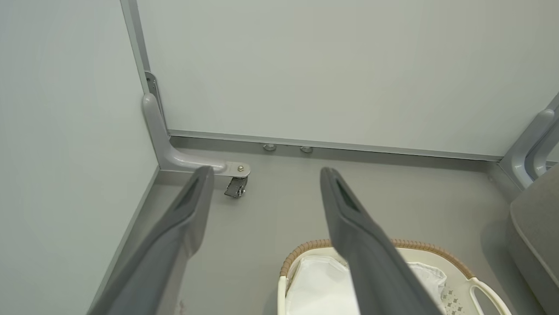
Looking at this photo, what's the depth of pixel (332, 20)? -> 52.2 cm.
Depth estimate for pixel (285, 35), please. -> 53.8 cm.
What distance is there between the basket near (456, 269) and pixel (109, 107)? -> 57.8 cm.
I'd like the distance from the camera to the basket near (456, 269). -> 41.9 cm.
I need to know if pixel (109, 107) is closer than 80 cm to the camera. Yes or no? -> Yes.
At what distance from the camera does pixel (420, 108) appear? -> 65.9 cm.
